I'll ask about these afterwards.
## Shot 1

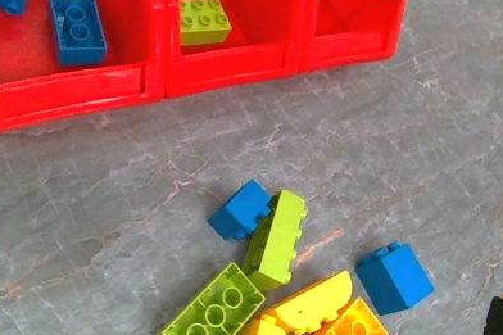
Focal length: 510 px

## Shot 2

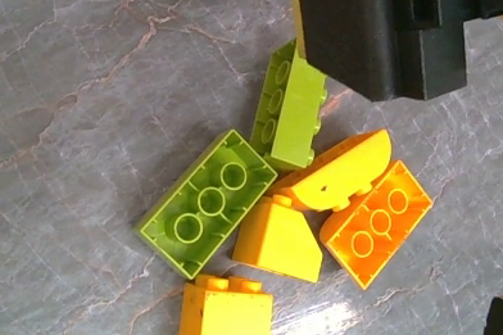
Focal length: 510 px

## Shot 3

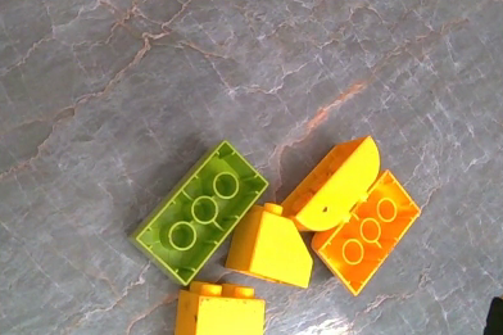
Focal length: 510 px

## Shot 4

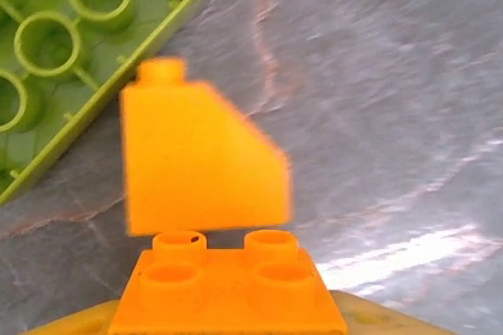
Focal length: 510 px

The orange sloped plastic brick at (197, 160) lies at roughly 104 mm from the camera.
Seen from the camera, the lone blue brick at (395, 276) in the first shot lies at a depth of 355 mm.
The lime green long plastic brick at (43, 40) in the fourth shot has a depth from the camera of 111 mm.
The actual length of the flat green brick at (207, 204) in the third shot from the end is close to 64 mm.
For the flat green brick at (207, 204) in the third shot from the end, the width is 34 mm.
